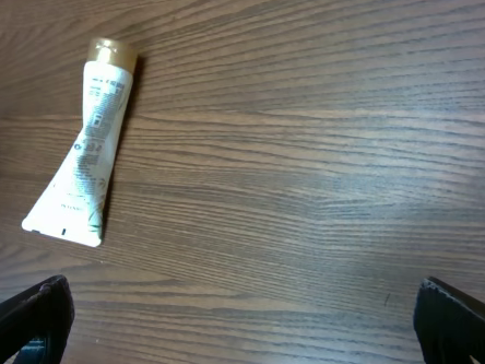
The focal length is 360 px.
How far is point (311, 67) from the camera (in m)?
0.307
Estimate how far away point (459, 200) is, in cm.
25.4
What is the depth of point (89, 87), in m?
0.354
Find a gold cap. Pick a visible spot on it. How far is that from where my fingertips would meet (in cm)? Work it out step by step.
Where the fingertips would meet: pixel (240, 295), depth ≈ 9.5 cm
Gold cap: pixel (115, 53), depth ≈ 34.5 cm
Ahead = object depth − fingertip depth = 34.5 − 9.5 = 25.0 cm
Right of the fingertips ≈ -12.3 cm
Down from the fingertips ≈ -14.5 cm
Straight-line distance = √(ahead² + right² + down²) = √(25.0² + (-12.3)² + (-14.5)²) = 31.4 cm
